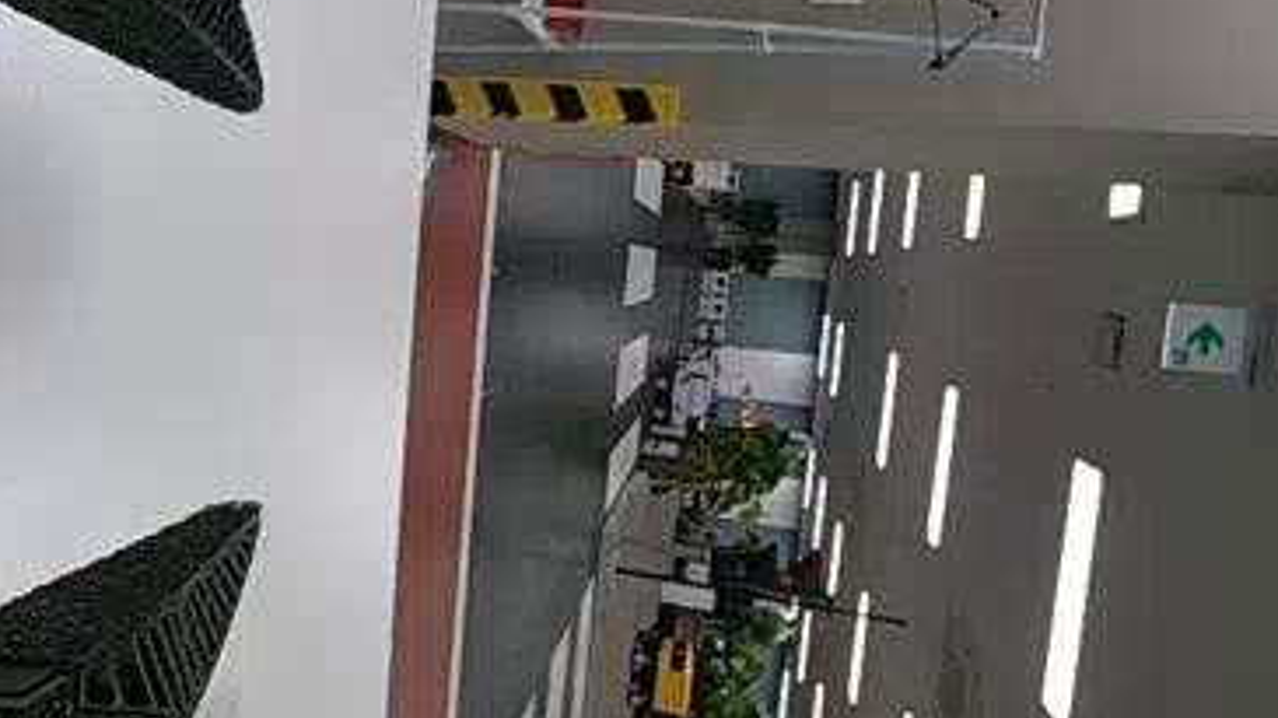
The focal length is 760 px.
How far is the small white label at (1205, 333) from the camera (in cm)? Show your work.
Real span ≈ 22.2 cm
Edge pixels: (1202, 373), (1208, 307)
Span in the image = √((1208 - 1202)² + (373 - 307)²) = 66 px
Distance from the camera = focal length × real span / span in the image = 760 × 22.2 / 66 = 255.6 cm
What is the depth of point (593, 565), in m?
6.33
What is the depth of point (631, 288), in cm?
712.6
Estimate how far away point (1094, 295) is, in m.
3.72
